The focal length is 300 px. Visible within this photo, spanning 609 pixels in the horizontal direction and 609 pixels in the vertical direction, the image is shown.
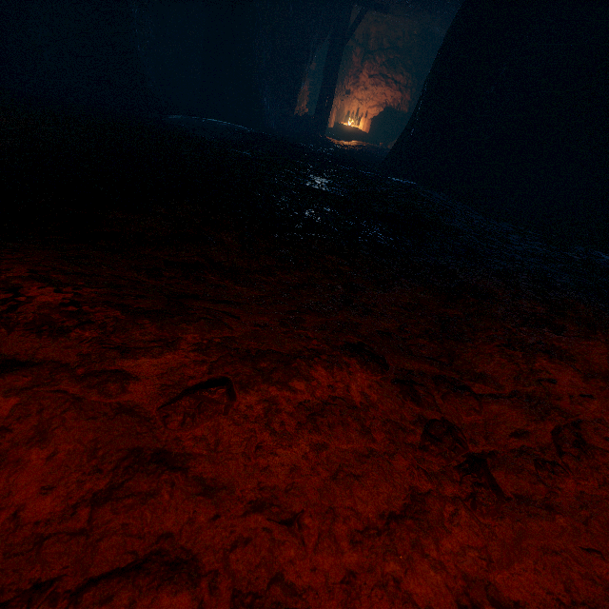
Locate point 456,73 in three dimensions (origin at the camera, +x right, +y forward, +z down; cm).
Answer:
(281, 564, -428)

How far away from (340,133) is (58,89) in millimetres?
11888

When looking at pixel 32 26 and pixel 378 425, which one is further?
pixel 32 26

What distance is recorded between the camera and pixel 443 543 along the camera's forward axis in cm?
83

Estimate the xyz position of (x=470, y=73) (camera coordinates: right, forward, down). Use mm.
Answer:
(2991, 5484, -4156)

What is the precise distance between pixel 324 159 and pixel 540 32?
4345 millimetres

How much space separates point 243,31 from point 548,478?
10.5 metres

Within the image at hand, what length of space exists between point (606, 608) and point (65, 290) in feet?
6.32

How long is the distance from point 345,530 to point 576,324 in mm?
2055

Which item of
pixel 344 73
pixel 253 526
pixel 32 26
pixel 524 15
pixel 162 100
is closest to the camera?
pixel 253 526

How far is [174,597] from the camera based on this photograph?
60cm

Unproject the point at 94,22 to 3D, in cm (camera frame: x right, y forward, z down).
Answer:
(-456, 662, -613)

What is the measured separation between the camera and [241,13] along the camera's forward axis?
7.60 m

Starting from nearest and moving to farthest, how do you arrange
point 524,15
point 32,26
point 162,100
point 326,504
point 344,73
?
point 326,504 → point 524,15 → point 32,26 → point 162,100 → point 344,73

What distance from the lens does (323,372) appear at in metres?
1.16

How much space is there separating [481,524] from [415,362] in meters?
0.70

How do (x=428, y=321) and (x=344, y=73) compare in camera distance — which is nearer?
(x=428, y=321)

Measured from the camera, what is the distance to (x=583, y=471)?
1.11 m

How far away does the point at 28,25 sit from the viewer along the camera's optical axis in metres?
5.79

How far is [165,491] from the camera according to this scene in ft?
2.33

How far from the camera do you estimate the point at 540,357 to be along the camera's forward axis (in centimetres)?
161

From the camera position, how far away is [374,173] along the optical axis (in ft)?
21.9

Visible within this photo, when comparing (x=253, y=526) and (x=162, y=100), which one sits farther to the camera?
(x=162, y=100)
